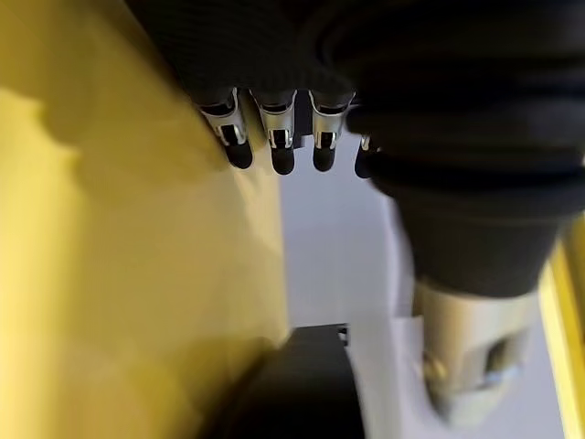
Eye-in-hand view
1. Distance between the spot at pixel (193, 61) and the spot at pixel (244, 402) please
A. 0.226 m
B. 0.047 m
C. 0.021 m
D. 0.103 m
D.
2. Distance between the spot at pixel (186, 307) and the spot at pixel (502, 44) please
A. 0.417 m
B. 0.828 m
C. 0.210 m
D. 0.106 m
D.
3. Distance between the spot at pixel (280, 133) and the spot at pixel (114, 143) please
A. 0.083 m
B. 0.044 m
A.
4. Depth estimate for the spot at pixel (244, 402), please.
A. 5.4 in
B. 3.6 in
B.
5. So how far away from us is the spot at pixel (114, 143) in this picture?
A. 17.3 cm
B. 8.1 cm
B.
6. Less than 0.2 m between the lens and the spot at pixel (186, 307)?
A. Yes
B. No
A.
